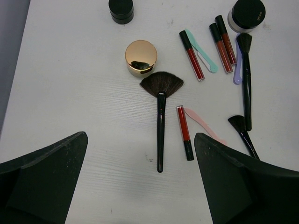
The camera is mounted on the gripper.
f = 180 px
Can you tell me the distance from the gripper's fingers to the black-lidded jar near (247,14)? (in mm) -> approx. 342 millimetres
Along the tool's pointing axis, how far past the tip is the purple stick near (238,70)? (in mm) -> approx. 211 millimetres
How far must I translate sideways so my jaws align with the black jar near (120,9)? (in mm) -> 45 millimetres left
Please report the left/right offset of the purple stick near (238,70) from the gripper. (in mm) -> 181 millimetres right
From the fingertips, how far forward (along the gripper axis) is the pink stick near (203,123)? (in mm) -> approx. 126 millimetres
